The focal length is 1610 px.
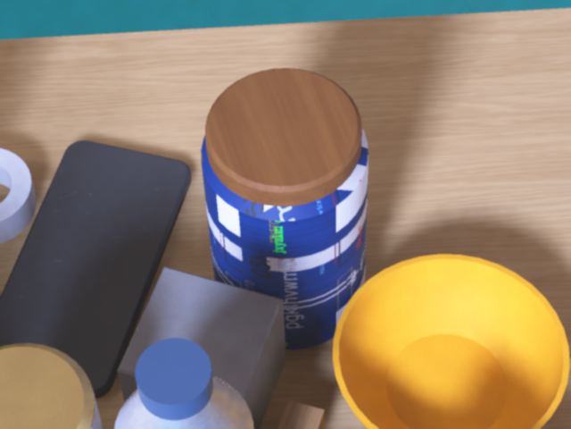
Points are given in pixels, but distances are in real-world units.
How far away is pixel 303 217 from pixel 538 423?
0.498 feet

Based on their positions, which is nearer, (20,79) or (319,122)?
(319,122)

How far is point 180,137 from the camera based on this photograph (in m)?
0.92

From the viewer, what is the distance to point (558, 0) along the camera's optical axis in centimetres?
214.7

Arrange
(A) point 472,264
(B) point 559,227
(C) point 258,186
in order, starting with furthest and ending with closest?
(B) point 559,227
(A) point 472,264
(C) point 258,186

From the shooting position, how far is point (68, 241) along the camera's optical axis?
0.87 m

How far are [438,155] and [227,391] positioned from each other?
0.28 metres

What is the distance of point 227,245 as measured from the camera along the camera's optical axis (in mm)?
769

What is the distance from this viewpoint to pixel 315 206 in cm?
73.2

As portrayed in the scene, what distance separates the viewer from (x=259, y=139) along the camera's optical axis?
733mm

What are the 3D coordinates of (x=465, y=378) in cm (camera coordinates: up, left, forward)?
(-8.3, -9.1, 81.7)

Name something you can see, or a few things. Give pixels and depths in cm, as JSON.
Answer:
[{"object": "phone", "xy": [94, 256], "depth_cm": 86.1}, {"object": "jar", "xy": [288, 196], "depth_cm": 72.1}]

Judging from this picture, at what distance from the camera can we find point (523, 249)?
0.87 m

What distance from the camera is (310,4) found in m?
2.15

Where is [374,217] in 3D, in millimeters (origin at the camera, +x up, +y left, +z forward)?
(-2, -49, 880)

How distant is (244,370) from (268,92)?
0.429 feet

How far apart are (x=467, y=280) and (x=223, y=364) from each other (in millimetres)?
144

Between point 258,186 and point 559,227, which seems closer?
point 258,186
